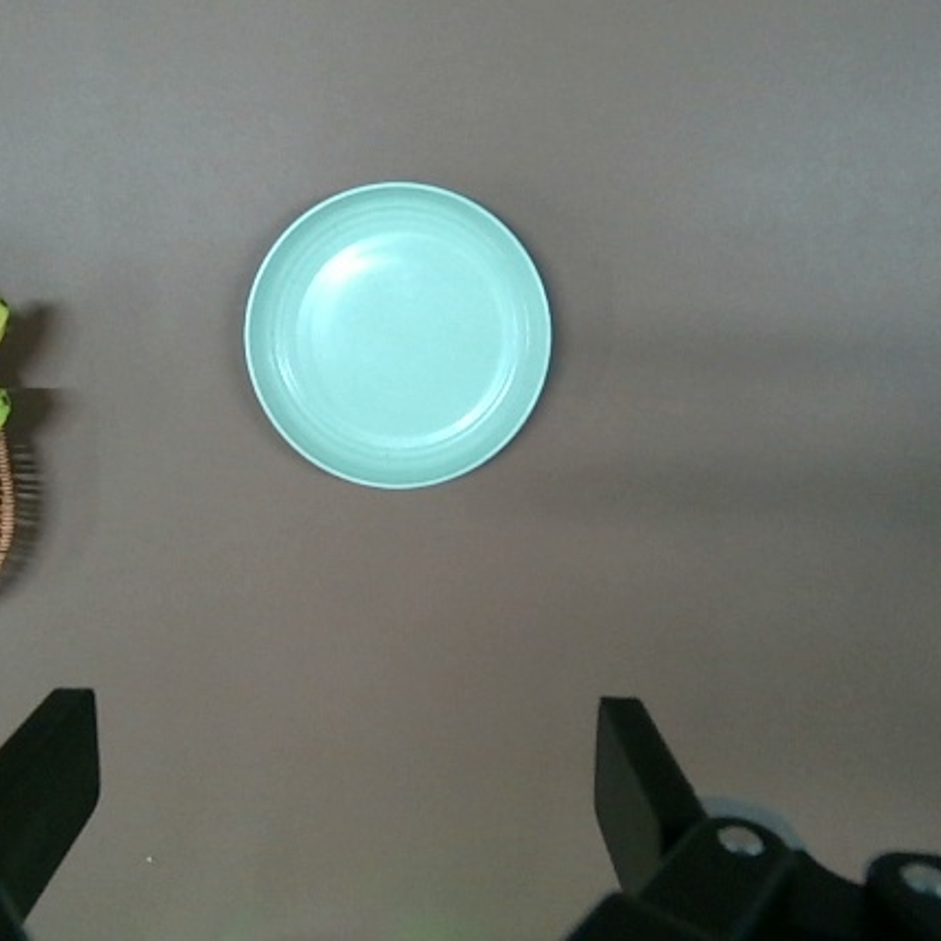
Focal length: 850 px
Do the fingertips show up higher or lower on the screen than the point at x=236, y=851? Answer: higher
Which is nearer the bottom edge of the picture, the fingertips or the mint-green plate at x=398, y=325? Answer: the fingertips
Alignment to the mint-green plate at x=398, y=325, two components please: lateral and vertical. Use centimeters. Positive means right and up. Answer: (0.7, 9.2)
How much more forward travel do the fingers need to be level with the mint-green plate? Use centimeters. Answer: 41.5
